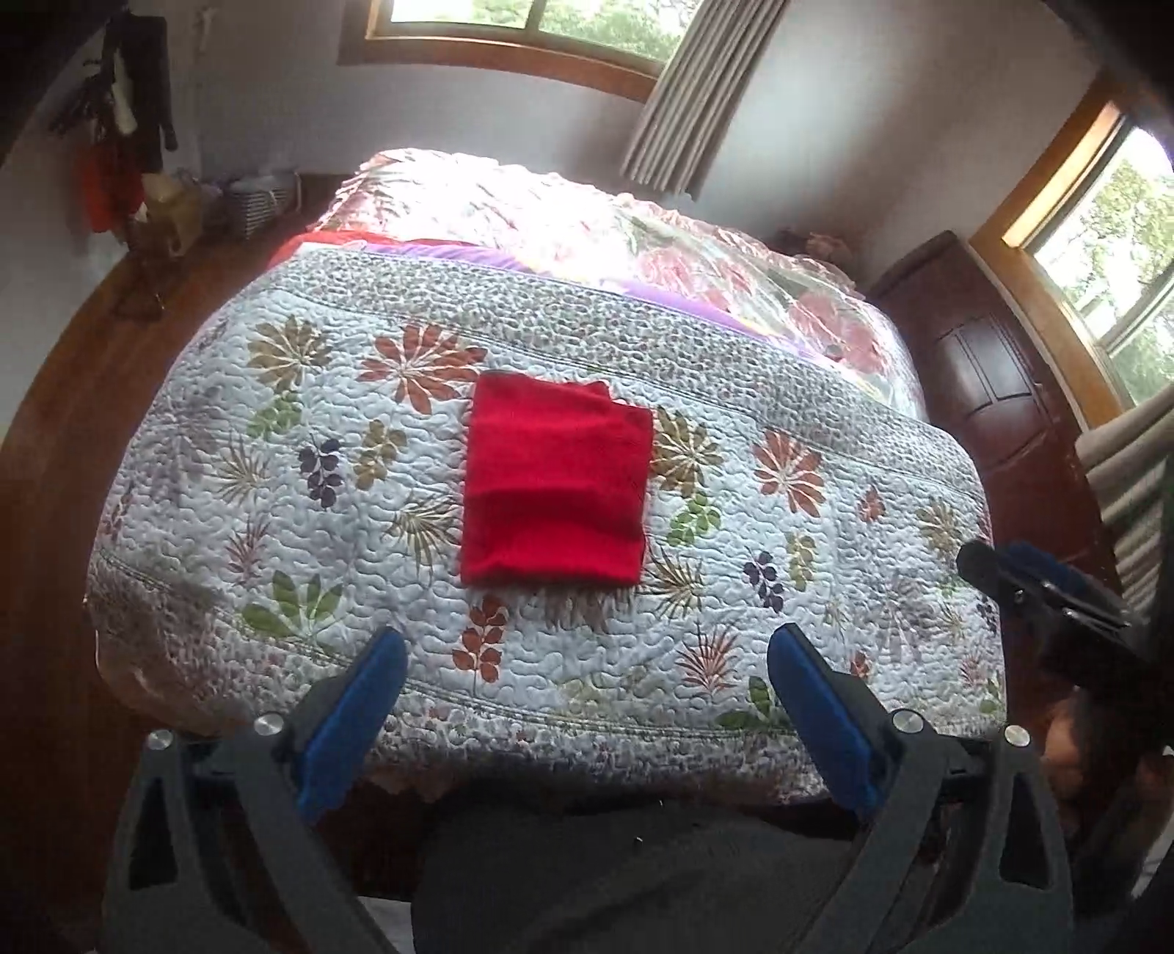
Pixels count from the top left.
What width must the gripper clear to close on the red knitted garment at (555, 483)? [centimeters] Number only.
11.9
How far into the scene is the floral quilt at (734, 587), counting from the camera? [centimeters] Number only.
29.7
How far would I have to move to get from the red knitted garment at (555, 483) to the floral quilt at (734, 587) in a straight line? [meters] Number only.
0.143
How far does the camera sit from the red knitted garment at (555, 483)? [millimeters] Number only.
279
